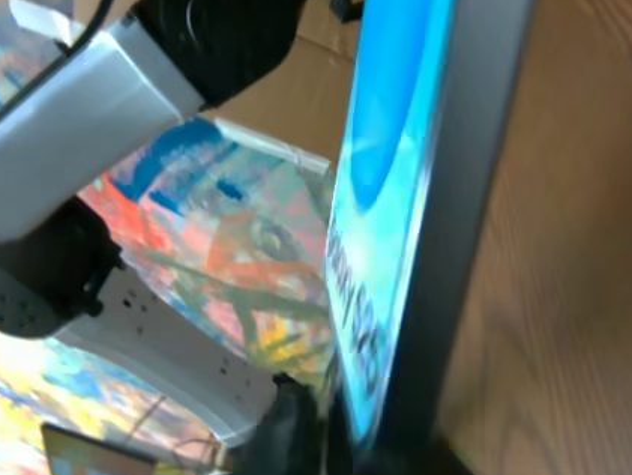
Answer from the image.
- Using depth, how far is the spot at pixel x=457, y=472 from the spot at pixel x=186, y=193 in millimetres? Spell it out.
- one thousand thirty-nine millimetres
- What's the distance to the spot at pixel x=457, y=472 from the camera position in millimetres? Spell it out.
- sixty millimetres
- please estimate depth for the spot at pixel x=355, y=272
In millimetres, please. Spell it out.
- eighty-two millimetres
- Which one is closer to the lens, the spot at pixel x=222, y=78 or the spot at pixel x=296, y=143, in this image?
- the spot at pixel x=222, y=78
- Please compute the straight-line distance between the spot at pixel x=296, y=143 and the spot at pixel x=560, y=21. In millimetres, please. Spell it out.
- five hundred nine millimetres
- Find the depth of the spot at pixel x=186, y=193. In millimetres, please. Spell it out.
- one thousand forty-nine millimetres
